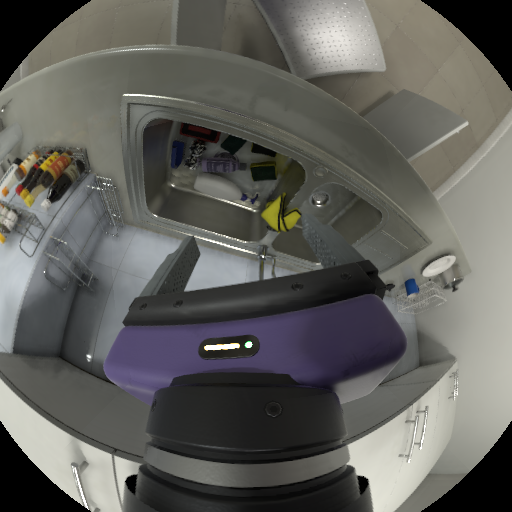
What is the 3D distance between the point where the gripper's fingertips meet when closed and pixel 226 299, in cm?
12.1

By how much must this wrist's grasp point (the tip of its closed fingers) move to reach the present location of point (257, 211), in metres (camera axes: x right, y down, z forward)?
(0.014, -0.164, 0.567)

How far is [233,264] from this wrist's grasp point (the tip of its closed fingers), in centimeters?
55.3

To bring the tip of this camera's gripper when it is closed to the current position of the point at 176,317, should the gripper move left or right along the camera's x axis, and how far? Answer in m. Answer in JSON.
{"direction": "left", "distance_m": 0.024}

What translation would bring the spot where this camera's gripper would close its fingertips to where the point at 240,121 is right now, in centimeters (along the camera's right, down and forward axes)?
(-2.4, -25.4, 12.0)

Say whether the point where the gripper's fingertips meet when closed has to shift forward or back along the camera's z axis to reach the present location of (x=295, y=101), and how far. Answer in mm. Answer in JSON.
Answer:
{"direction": "forward", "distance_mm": 74}

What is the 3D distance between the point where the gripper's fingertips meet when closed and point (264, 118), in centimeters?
28.2

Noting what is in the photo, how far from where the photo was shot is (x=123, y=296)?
0.502 m

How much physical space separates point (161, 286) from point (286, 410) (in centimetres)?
10.7

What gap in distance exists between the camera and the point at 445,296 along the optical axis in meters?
0.877

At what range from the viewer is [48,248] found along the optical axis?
26.1cm

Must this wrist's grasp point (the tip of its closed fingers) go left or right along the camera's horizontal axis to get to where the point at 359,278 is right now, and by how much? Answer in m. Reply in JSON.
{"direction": "right", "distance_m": 0.049}

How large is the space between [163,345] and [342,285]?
0.224ft

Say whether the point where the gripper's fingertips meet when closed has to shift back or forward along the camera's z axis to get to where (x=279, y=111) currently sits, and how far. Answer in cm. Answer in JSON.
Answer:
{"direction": "forward", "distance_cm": 9.7}

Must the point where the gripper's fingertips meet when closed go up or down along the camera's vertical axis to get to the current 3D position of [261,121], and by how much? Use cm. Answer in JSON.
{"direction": "up", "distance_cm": 25.3}

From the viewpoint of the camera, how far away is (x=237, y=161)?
56.7cm

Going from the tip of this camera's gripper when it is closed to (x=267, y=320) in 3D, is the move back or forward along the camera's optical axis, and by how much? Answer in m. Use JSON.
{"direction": "back", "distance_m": 0.128}

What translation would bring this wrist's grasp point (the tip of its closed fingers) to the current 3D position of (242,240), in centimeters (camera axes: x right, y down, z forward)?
(-4.3, -3.6, 49.8)

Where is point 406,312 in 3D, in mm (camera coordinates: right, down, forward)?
(1144, 429, 1017)

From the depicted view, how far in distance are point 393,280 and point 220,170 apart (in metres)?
1.048
